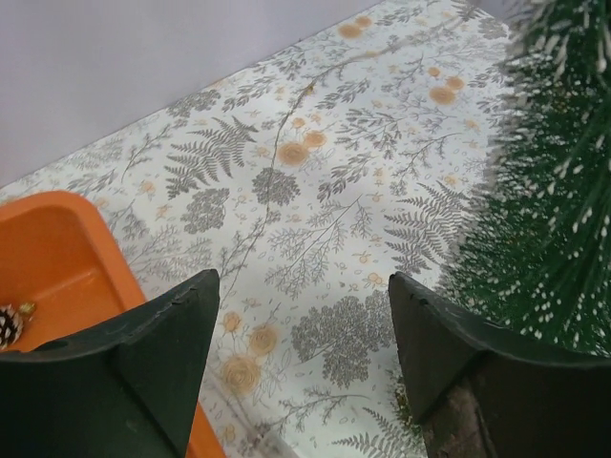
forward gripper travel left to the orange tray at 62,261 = 0.14 metres
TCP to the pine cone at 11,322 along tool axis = 0.08 metres
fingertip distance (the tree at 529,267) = 0.09 metres
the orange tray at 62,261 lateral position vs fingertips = left: 0.25 metres
